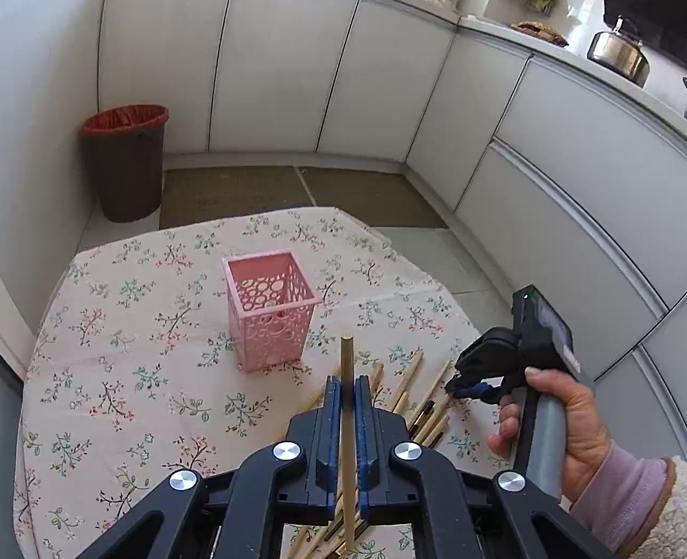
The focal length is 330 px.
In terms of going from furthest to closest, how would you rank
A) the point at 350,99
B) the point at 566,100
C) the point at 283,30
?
the point at 350,99
the point at 283,30
the point at 566,100

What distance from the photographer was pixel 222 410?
292 millimetres

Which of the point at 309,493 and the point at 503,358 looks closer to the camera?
the point at 309,493

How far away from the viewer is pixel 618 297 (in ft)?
1.89

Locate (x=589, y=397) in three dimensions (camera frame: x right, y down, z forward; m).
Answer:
(0.180, 0.082, 0.181)

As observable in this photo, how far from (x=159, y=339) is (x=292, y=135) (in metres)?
0.97

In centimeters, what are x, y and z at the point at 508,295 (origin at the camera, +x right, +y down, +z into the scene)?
(51.6, 4.3, 94.6)

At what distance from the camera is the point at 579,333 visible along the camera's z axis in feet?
2.25

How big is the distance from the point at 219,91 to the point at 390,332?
36.84 inches

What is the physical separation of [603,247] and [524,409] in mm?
652

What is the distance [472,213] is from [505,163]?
214mm

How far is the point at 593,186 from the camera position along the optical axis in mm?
619

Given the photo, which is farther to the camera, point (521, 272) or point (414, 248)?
point (414, 248)

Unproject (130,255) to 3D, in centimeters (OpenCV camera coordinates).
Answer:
(-29.7, -3.9, 39.4)

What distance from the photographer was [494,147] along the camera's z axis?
901mm

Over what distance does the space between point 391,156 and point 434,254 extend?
1.696 feet

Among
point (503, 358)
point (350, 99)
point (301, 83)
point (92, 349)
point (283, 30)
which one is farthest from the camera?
point (350, 99)

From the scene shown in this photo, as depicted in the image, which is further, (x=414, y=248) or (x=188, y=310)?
(x=414, y=248)

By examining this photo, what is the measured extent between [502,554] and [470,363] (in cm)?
26.8

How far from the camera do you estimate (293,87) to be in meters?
0.97

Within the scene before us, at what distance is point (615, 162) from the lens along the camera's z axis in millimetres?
545

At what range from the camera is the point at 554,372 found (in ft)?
0.66

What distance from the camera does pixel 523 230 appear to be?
33.38 inches
